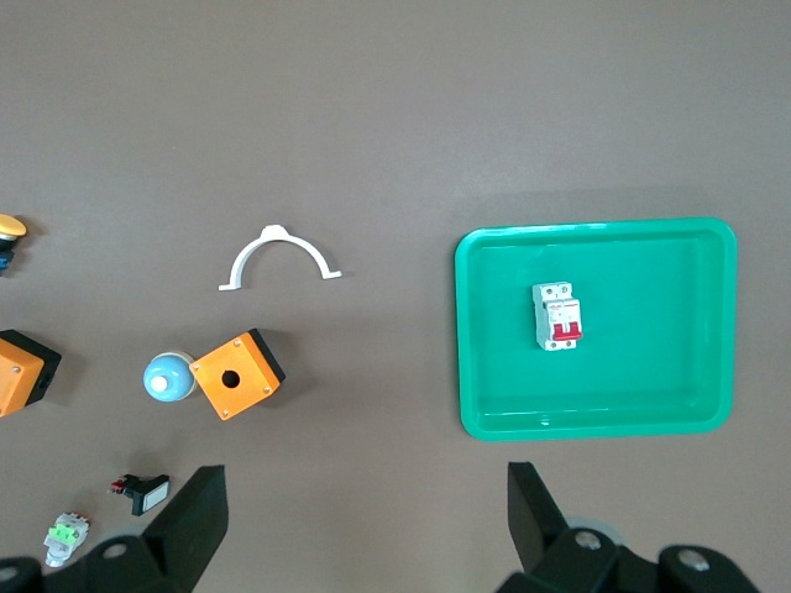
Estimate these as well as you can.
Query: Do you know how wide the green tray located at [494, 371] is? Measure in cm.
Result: 33.4 centimetres
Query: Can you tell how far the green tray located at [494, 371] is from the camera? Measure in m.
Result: 0.609 metres
